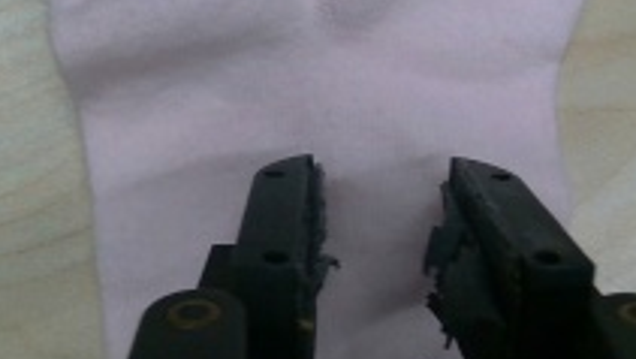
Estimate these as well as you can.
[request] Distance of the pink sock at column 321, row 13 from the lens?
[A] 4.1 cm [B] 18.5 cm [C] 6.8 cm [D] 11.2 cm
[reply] [D]
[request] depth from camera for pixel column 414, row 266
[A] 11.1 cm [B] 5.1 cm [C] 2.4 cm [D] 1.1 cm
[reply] [A]
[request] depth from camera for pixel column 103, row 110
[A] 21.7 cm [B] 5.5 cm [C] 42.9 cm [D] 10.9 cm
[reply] [D]
